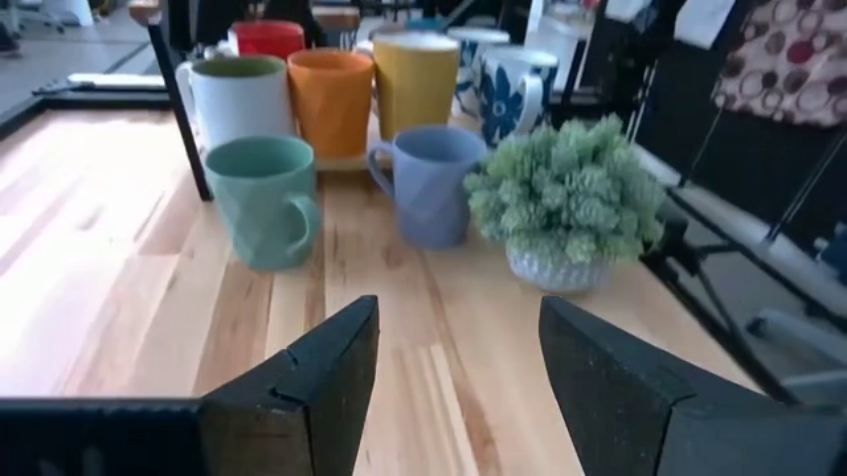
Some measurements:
Q: Putting the spiky green plant at (565,196) into the spot the blue-grey mug at (428,147) currently occupies means moving it which way in the image, left or right?
1) left
2) right
A: 1
Q: From the camera's view, to catch the green mug at (260,167) before it topples sideways into the blue-grey mug at (428,147), put the support on its right or left side?
1) right
2) left
A: 1
Q: Trimming one side off the image so that the green mug at (260,167) stays in, which side goes, the left or right?
1) left
2) right
A: 2
Q: Suppose the image is rotated 180 degrees. Which of the green mug at (260,167) or the orange mug at (331,72) would end up nearer the top edge?
1) the orange mug
2) the green mug
A: 2
